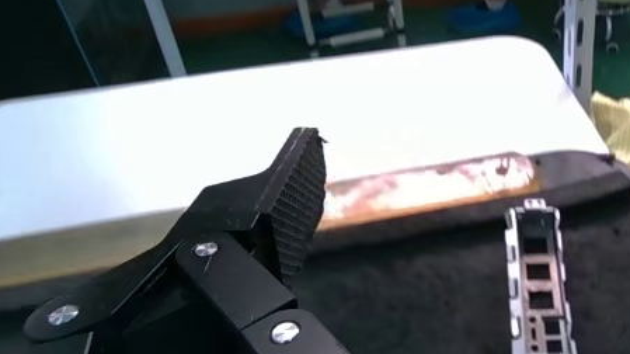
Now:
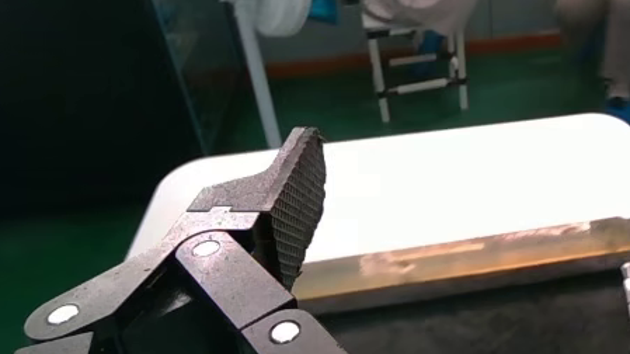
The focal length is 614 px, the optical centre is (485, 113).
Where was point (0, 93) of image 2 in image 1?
out of view
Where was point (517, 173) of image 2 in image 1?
[399, 106]
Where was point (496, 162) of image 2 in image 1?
[375, 94]
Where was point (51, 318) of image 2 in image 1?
on the gripper
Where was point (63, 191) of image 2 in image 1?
out of view
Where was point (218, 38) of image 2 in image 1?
out of view
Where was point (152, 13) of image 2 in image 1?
out of view
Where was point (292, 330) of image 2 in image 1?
on the gripper
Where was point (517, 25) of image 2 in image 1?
out of view
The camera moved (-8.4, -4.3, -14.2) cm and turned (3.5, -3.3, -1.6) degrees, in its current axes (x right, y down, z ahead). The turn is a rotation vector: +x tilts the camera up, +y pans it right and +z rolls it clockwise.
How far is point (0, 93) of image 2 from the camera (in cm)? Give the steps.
Match in image 1: out of view, so can't triangulate
Depth by eye ≈ 170.6 cm
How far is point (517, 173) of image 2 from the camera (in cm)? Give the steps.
Match in image 1: (399, 106)
Lens distortion: small
Corrected for the turn = (399, 106) rotated by (-3.5, 3.3, 1.6) degrees = (434, 142)
Disparity in x = 434 - 517 = -83 px
Pixels from centre = 434 - 485 = -51 px
Depth = (focal length × move right - pixels from centre × move ahead) / disparity = (614 × (-8.4) - (-51) × (-14.2)) / (-83) = (-5157.6 - 724.2) / (-83) = -5881.8 / (-83) = 70.9 cm
